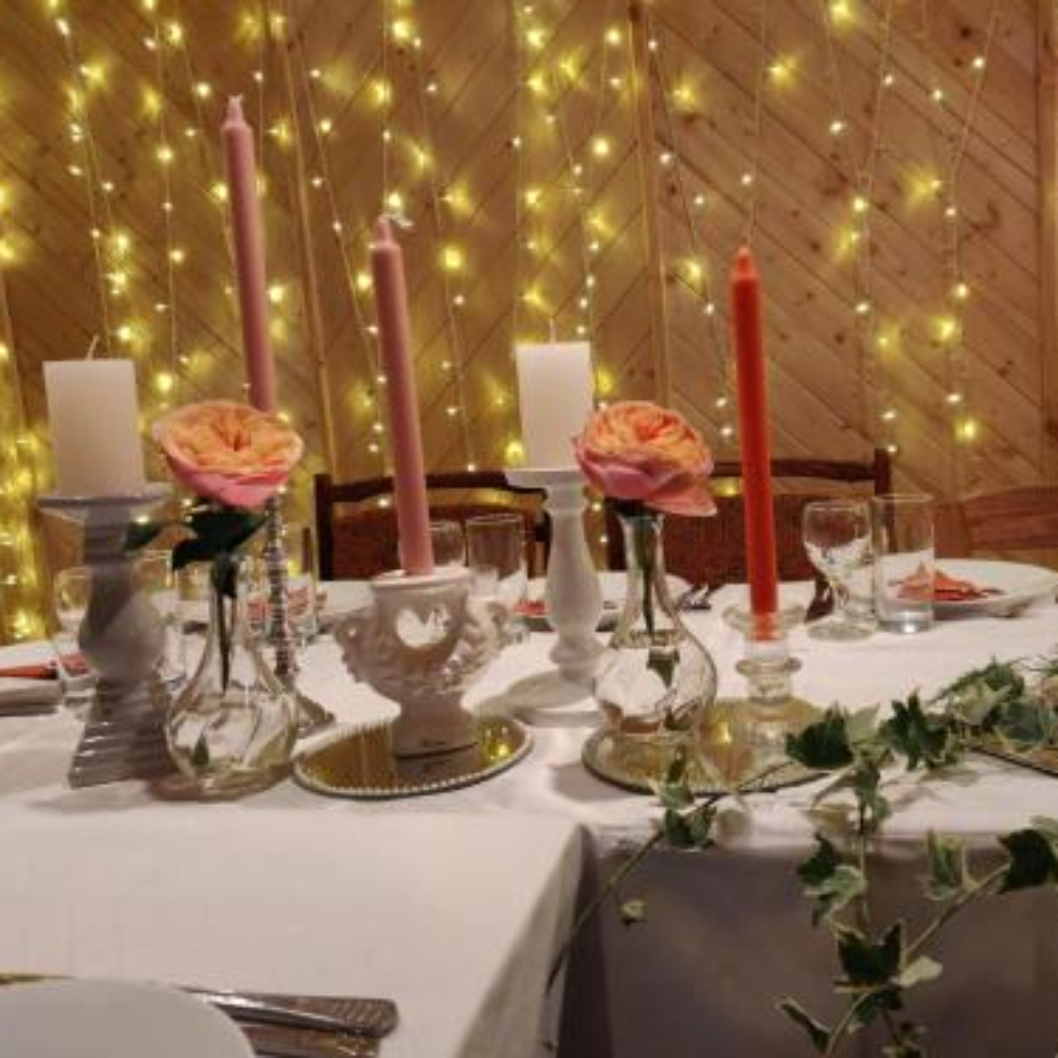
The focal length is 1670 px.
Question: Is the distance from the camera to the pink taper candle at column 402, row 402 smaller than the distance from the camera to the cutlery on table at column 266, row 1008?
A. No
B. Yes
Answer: A

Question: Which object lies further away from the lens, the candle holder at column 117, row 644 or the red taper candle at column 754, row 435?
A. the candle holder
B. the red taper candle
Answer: A

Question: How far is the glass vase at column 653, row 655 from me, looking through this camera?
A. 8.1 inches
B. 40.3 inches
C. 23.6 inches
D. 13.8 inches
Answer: B

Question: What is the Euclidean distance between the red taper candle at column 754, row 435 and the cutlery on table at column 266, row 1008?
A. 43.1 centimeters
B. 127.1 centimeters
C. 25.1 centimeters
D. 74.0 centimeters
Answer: A

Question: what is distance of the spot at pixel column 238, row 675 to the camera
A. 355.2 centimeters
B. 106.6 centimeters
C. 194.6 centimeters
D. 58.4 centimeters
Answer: B

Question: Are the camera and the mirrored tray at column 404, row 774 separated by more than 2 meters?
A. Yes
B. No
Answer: B

